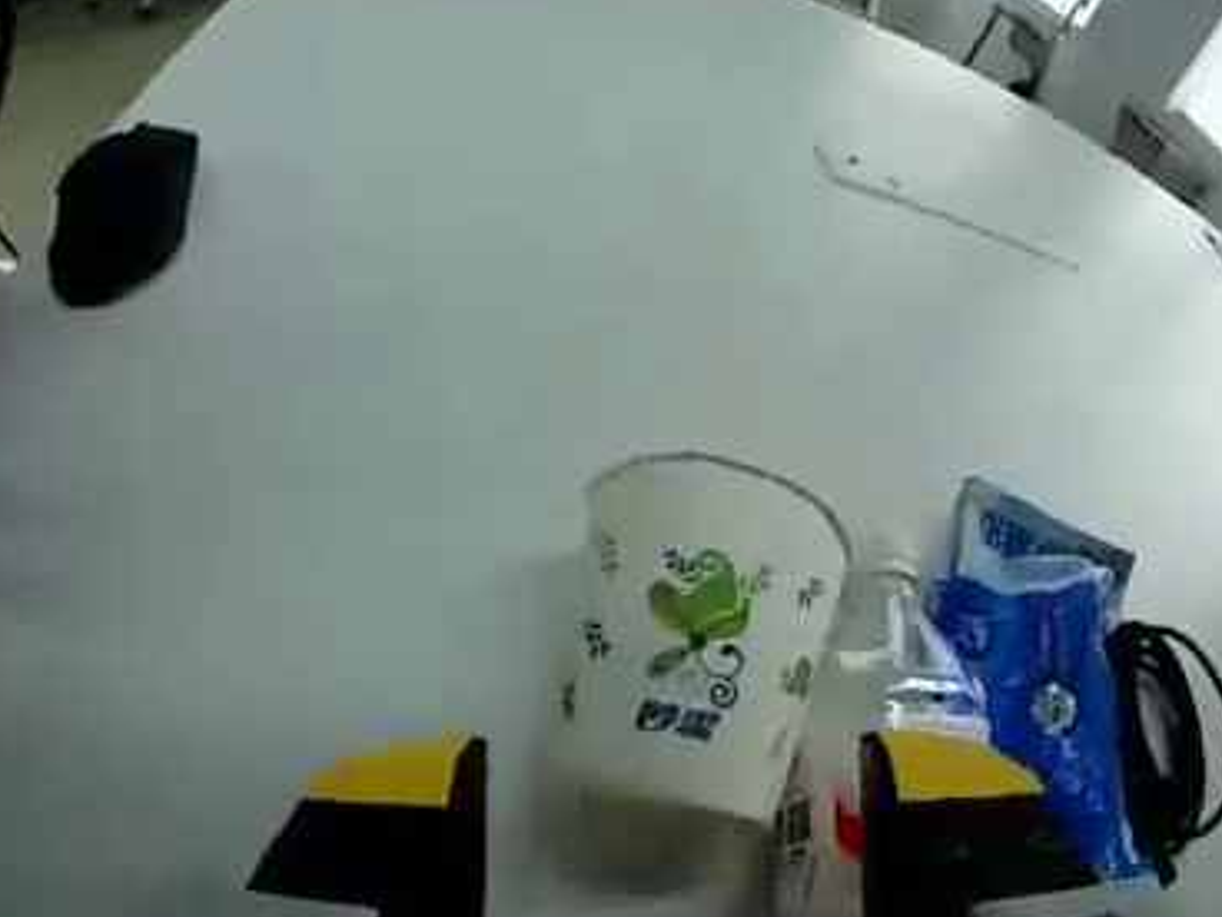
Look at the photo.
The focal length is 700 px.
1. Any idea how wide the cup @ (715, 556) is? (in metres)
Approximately 0.057m
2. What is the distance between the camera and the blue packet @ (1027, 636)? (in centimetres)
Approximately 21.7cm
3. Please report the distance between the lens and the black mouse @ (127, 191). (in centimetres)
Approximately 19.3cm
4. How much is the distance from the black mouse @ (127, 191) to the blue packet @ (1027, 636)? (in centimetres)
Approximately 37.0cm
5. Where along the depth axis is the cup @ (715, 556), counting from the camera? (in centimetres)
Approximately 15.4cm
